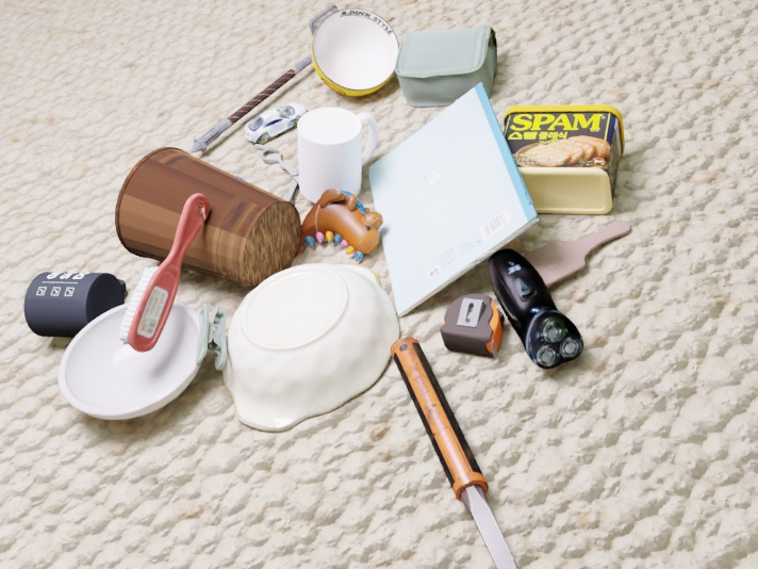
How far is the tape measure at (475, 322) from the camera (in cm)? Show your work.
Opposite edges: (473, 293), (473, 355)
True size parallel to the image plane ≈ 6.0 cm
Size in pixels = 355 − 293 = 62 px
Focal length ≈ 980 px
Depth = focal length × true size ÷ size in pixels = 980 × 6.0 ÷ 62 = 94.8 cm
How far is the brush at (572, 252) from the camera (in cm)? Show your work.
Opposite edges: (536, 269), (631, 225)
True size parallel to the image plane ≈ 11.0 cm
Size in pixels = √((631 − 536)² + (269 − 225)²) = 105 px
Depth = focal length × true size ÷ size in pixels = 980 × 11.0 ÷ 105 = 102.7 cm
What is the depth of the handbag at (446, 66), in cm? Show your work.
Opposite edges: (395, 66), (496, 66)
True size parallel to the image plane ≈ 13.2 cm
Size in pixels = 496 − 395 = 101 px
Depth = focal length × true size ÷ size in pixels = 980 × 13.2 ÷ 101 = 128.1 cm
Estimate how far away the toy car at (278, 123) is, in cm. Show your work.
Opposite edges: (246, 138), (304, 106)
True size parallel to the image plane ≈ 8.8 cm
Size in pixels = √((304 − 246)² + (138 − 106)²) = 66 px
Depth = focal length × true size ÷ size in pixels = 980 × 8.8 ÷ 66 = 130.7 cm
